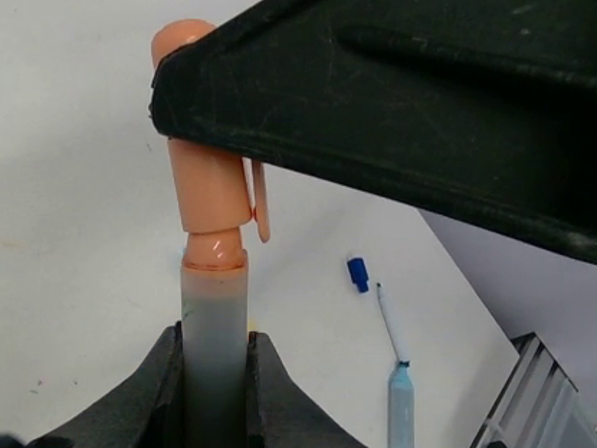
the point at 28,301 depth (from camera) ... 13.8 inches
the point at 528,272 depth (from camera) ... 27.3 inches
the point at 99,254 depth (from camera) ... 15.7 inches
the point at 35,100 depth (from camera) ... 16.8 inches
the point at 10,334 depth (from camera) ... 13.1 inches
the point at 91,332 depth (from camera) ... 14.5 inches
